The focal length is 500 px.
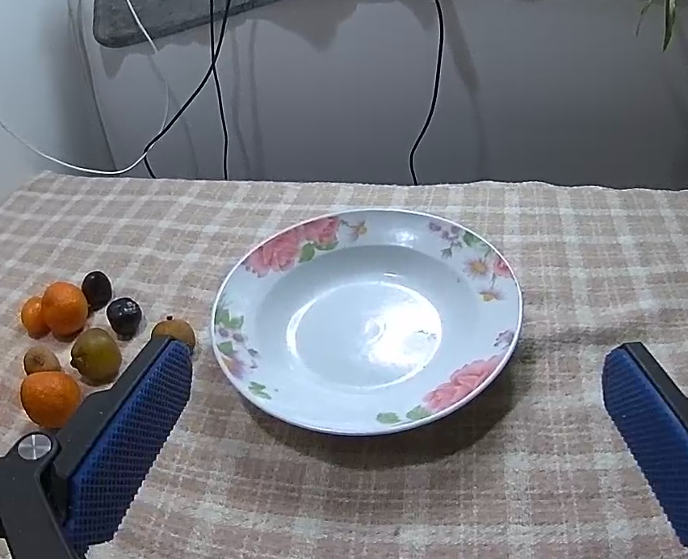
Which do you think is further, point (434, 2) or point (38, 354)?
point (434, 2)

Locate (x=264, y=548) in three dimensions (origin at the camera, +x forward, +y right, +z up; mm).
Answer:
(205, -39, -126)

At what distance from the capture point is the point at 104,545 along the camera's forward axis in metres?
0.204

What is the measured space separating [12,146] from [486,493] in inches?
24.09

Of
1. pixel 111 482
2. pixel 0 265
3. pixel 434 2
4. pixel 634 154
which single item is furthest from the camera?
pixel 634 154

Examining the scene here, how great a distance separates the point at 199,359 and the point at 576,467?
0.739ft

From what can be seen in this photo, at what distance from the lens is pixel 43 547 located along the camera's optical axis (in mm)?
51

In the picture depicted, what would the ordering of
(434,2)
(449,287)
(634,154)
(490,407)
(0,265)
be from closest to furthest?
(490,407), (449,287), (0,265), (434,2), (634,154)

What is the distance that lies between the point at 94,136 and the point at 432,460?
65.9cm

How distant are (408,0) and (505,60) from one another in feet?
0.410

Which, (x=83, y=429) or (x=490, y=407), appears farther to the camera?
(x=490, y=407)

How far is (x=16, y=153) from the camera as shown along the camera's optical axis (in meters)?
0.511

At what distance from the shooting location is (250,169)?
0.652m

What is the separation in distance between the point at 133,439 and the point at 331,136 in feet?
1.793

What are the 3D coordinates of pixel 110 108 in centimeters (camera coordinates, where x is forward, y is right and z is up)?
(63.7, -34.7, 23.4)

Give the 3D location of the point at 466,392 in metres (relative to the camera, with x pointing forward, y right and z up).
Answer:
(0.228, 0.057, -0.055)

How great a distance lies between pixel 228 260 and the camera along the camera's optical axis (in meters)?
0.378

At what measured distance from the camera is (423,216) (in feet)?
1.105

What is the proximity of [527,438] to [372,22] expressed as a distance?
17.56 inches

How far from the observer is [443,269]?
31.8 cm

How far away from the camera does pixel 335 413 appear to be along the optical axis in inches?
9.45

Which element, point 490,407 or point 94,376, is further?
point 94,376

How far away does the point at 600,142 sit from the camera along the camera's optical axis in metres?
0.515
